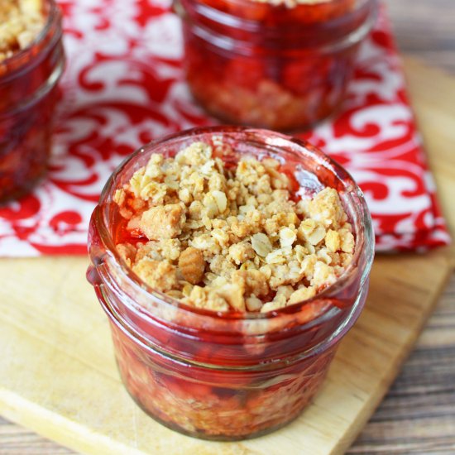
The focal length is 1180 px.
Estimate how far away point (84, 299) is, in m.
0.346
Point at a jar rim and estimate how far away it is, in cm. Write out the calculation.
Position in the image: (275, 143)
Endpoints: (97, 227), (370, 225)
Size in pixels = √((370 - 97)² + (227 - 225)²) = 273 px
Real size ≈ 6.9 cm
Depth = focal length · real size / size in pixels = 1180 · 6.9 / 273 = 29.8 cm
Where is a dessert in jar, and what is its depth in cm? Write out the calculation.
Position in the image: (229, 275)
Endpoints: (209, 437), (246, 129)
Size in pixels = √((246 - 209)² + (437 - 129)²) = 310 px
Real size ≈ 7.8 cm
Depth = focal length · real size / size in pixels = 1180 · 7.8 / 310 = 29.7 cm
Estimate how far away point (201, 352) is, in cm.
28.2
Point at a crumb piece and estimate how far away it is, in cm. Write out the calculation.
Position in the image: (162, 222)
Endpoints: (140, 228), (184, 215)
Size in pixels = √((184 - 140)² + (228 - 215)²) = 46 px
Real size ≈ 1.1 cm
Depth = focal length · real size / size in pixels = 1180 · 1.1 / 46 = 28.2 cm
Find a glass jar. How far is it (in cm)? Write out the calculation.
Position in the image: (227, 345)
Endpoints: (182, 432), (294, 139)
Size in pixels = √((294 - 182)² + (432 - 139)²) = 314 px
Real size ≈ 7.8 cm
Depth = focal length · real size / size in pixels = 1180 · 7.8 / 314 = 29.3 cm
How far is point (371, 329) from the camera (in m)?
0.345
